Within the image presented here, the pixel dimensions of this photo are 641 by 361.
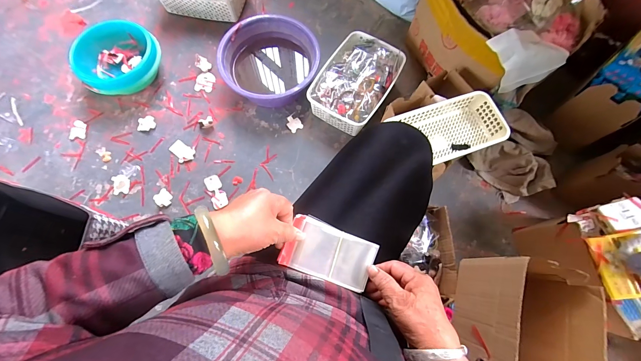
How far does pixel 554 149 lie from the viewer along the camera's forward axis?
2.841 ft

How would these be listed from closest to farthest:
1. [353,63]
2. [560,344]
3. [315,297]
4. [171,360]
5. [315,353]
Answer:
[171,360], [315,353], [315,297], [560,344], [353,63]

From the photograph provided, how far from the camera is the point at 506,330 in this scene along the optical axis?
0.383 m

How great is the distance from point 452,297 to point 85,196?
37.80 inches

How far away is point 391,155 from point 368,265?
0.151 metres

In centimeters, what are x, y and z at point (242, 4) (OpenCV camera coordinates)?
(-28.0, -62.9, 101.4)

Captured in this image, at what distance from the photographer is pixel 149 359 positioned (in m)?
0.144

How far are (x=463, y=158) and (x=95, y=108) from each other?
1136 mm

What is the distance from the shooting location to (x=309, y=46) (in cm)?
85.2

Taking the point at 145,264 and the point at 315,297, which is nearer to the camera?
the point at 145,264

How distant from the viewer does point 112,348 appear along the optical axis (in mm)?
150

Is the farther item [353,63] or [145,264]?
[353,63]

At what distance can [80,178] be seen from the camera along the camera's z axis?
809 millimetres

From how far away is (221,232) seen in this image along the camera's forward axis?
0.276 meters

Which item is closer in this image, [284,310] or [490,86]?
[284,310]

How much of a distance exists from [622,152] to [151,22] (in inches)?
56.00

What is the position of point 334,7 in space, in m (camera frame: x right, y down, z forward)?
(0.049, -0.620, 1.015)

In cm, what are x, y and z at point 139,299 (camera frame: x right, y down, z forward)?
(-15.9, 10.4, 24.8)

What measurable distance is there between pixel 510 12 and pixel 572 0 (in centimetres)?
15.2

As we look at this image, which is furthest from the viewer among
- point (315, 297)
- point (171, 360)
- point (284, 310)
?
point (315, 297)

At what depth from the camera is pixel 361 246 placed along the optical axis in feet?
1.187

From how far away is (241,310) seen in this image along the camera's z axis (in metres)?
0.194

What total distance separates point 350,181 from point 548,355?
403 millimetres
